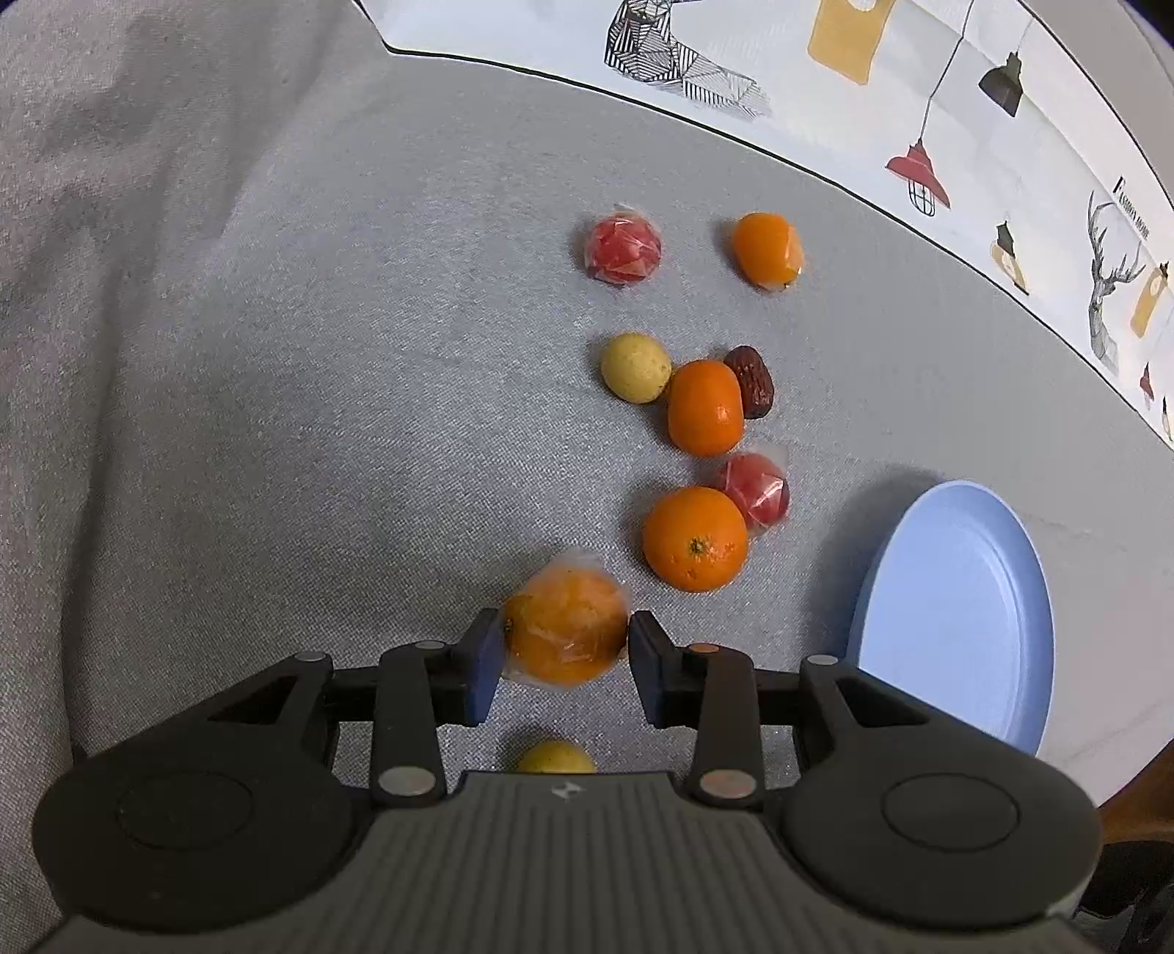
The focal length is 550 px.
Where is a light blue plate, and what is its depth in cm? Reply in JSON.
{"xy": [952, 621], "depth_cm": 23.5}
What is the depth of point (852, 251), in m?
0.29
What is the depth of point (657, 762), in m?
0.18
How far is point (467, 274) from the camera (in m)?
0.21
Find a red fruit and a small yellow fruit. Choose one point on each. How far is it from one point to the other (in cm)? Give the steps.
Red fruit: at (621, 253), depth ≈ 20.9 cm
Small yellow fruit: at (633, 365), depth ≈ 19.8 cm
Difference across the image ≈ 5.1 cm
Depth difference = 20.9 - 19.8 = 1.1 cm
Distance = √(difference across the image² + depth difference²) = √(5.1² + 1.1²) = 5.2 cm
